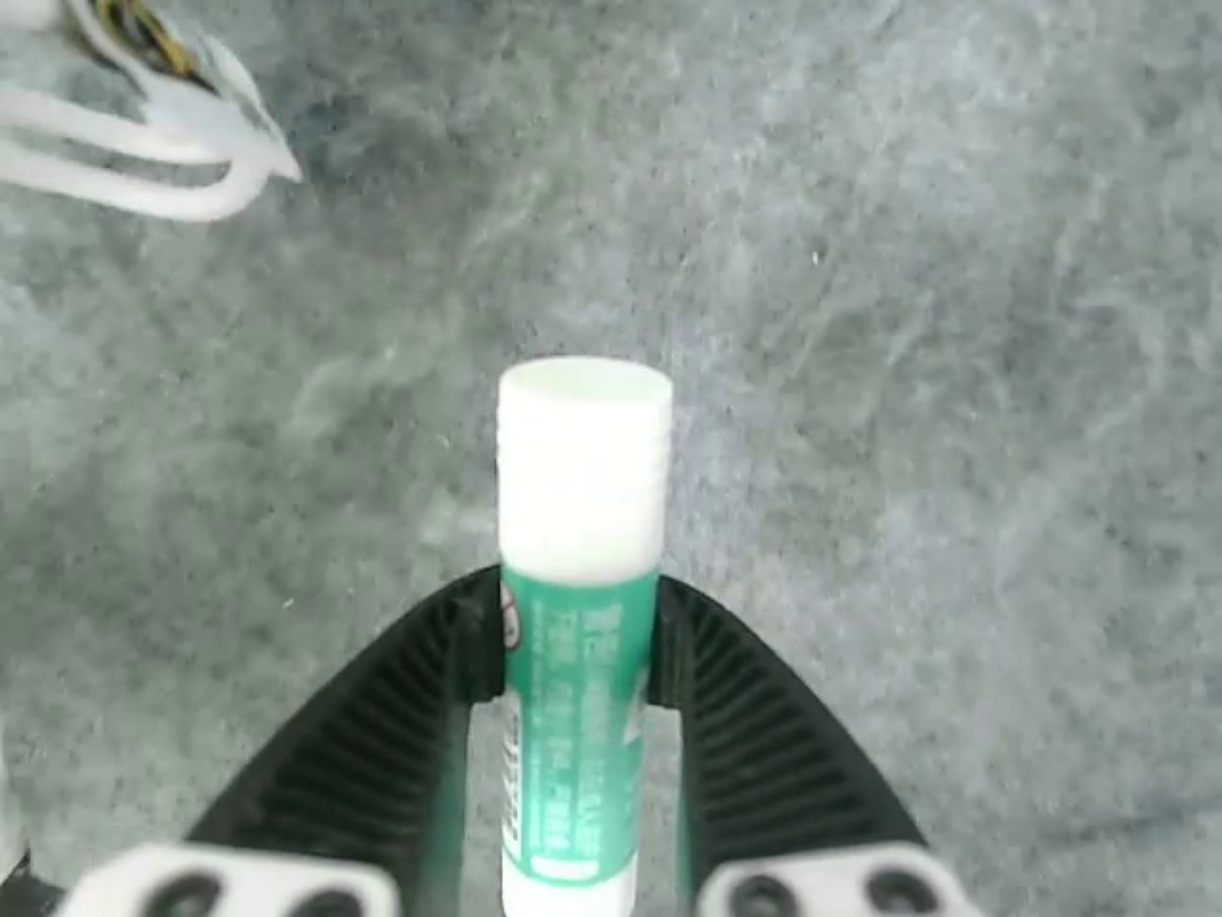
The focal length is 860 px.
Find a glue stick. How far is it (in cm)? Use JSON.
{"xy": [583, 421], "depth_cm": 11.1}
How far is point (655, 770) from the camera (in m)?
0.234
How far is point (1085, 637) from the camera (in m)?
0.217
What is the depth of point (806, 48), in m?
0.170
